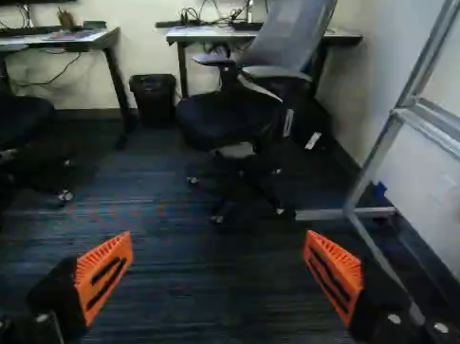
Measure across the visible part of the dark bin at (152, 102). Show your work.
Physical size ≈ 44.3 cm
Endpoints: (152, 74), (152, 127)
Size in pixels = 127 − 74 = 53 px
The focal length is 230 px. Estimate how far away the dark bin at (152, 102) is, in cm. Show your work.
Distance = focal length × physical size / size in pixels = 230 × 44.3 / 53 = 192.2 cm
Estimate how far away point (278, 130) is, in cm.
95.3
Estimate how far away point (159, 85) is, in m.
1.878
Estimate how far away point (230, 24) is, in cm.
167.0
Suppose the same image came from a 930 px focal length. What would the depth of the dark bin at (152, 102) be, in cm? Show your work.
Distance = focal length × physical size / size in pixels = 930 × 44.3 / 53 = 777.3 cm
